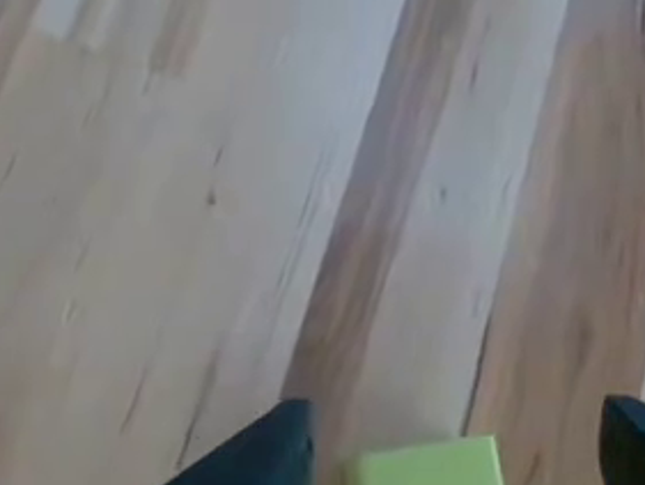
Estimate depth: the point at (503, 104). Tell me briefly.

Close to 20 cm.

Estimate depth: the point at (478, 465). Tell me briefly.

Close to 15 cm.

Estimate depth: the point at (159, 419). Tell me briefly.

Close to 17 cm.

